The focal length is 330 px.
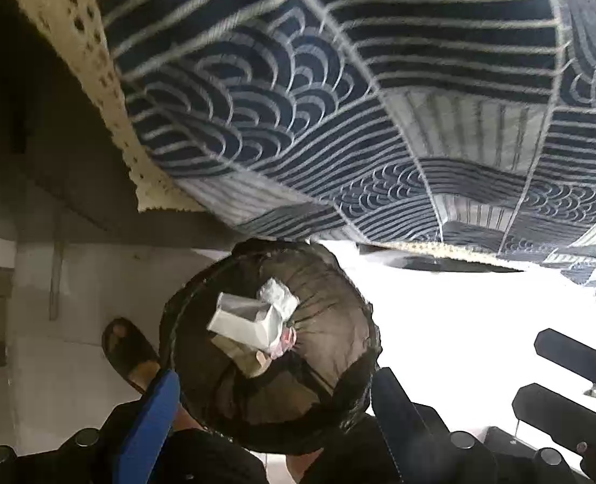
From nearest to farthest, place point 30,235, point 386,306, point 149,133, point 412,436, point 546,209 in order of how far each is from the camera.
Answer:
point 412,436 < point 149,133 < point 546,209 < point 30,235 < point 386,306

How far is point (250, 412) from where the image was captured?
37.8 centimetres

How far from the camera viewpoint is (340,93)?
0.12 metres

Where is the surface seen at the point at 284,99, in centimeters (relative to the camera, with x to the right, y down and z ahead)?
(-0.4, -5.1, 11.2)

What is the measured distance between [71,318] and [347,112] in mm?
876

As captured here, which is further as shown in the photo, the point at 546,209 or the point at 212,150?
the point at 546,209

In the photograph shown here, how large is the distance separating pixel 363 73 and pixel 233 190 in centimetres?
10.0

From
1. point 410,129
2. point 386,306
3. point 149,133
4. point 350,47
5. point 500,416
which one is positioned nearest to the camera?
point 350,47

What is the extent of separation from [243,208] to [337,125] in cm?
9.8

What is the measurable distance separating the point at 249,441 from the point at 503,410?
129.9cm

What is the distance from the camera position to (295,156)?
0.522ft

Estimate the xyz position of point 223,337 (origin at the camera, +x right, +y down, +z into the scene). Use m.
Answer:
(-0.094, 0.119, 0.398)

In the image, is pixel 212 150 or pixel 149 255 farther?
pixel 149 255

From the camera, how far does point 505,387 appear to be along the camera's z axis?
1086 mm

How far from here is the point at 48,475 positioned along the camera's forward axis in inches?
2.06

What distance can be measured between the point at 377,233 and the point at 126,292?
2.288ft

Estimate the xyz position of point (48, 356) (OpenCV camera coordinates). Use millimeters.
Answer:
(-677, 288, 673)

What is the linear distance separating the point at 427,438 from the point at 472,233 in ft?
1.00

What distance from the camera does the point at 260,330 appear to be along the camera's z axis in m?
0.37

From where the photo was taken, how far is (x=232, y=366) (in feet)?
1.34

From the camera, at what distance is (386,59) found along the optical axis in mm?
106

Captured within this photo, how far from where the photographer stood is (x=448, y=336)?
1016mm

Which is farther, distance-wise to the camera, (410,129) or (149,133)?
(410,129)
